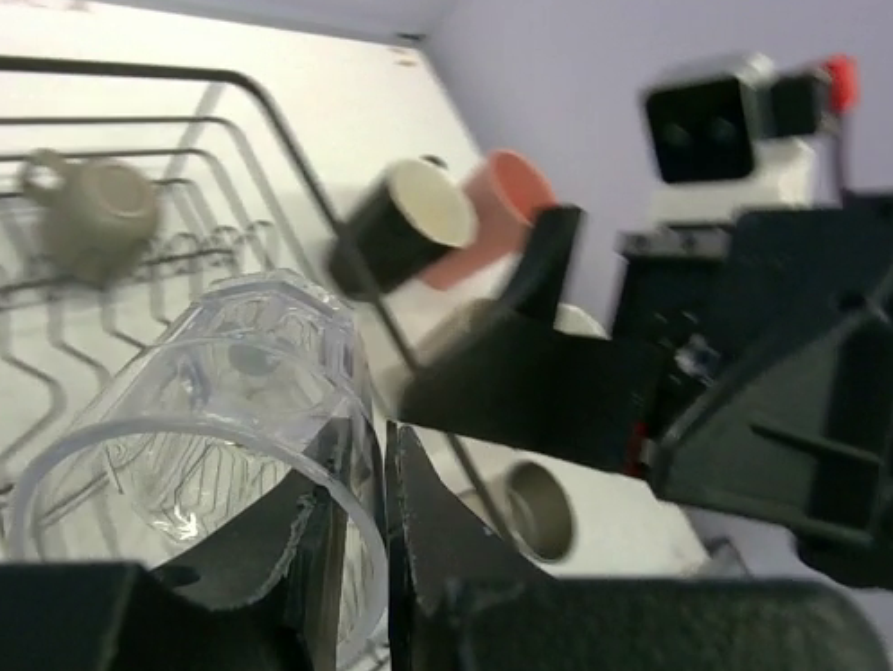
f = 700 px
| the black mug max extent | 5.0 inches. |
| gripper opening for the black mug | 2.9 inches. |
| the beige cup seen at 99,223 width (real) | 3.2 inches. |
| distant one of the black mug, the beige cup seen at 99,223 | The black mug. |
